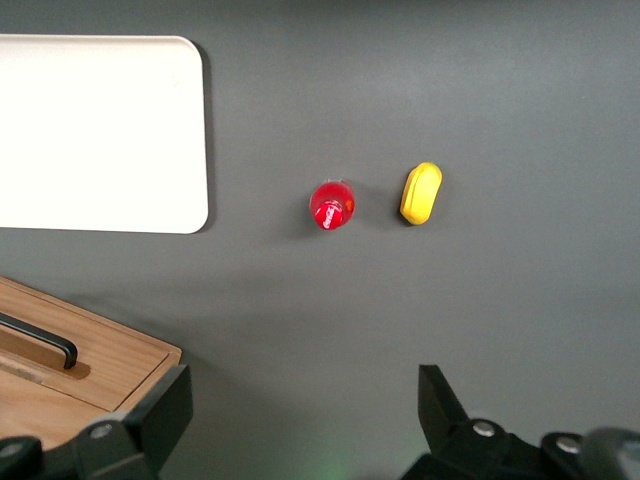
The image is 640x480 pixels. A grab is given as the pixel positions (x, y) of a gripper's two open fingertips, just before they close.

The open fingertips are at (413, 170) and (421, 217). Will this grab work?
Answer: No

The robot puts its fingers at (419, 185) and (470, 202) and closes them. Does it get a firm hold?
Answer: No

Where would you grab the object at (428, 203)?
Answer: [[397, 185], [437, 197]]

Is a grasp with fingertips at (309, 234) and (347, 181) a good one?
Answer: Yes

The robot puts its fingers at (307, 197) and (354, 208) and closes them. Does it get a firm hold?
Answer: Yes

